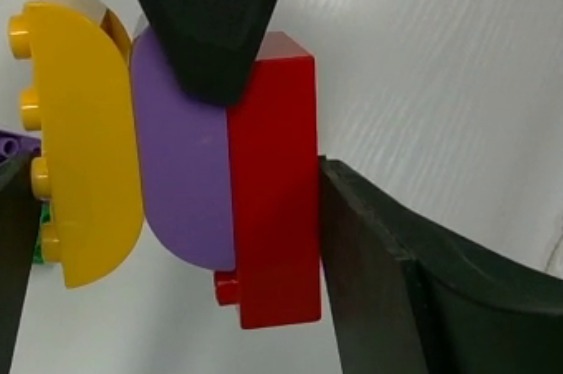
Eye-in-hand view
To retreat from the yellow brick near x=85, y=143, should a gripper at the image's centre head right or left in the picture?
right
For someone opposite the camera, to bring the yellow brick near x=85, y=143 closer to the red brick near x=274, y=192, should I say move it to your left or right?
left
